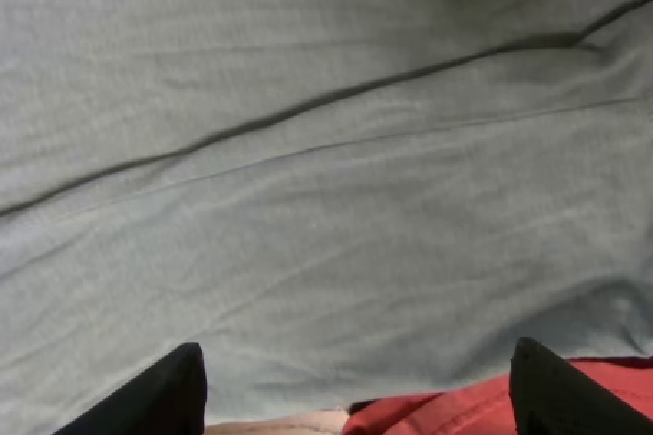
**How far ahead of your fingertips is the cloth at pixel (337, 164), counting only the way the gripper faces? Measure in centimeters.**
12.7

